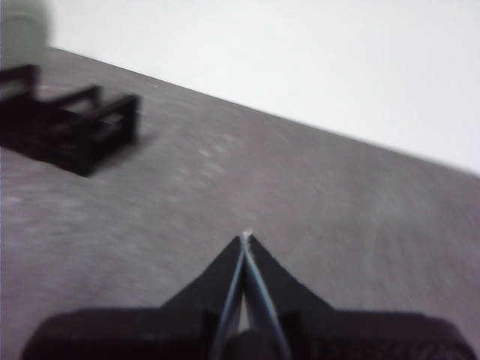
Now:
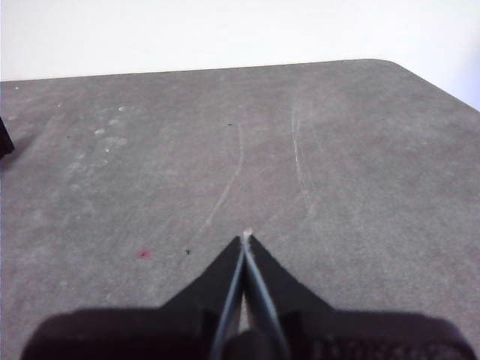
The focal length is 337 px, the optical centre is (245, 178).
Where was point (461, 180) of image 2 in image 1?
out of view
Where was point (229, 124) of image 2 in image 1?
[316, 190]
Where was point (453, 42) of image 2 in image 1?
out of view
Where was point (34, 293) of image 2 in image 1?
[117, 282]
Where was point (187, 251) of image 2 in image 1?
hidden
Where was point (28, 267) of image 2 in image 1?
[119, 256]
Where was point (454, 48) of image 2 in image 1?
out of view
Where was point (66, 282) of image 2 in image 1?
[144, 283]
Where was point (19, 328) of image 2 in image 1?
hidden
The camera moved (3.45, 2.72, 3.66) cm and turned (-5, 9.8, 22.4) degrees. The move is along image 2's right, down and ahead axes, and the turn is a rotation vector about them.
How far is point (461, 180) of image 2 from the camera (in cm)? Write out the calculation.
Match in image 1: out of view, so can't triangulate
Depth ≈ 36.6 cm
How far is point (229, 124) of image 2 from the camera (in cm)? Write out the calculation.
Match in image 1: (316, 190)
Lens distortion: small
With the camera's turn undone = (316, 190) rotated by (5, -9.8, -22.4) degrees = (252, 145)
Parallax in x = 252 - 229 = 23 px
Pixels from centre = 252 - 245 = 7 px
Depth = (focal length * move right - pixels from centre * move ahead) / parallax = (337 * 3.45 - 7 * 3.66) / 23 = (1162.65 - 25.62) / 23 = 1137.03 / 23 = 49.4 cm
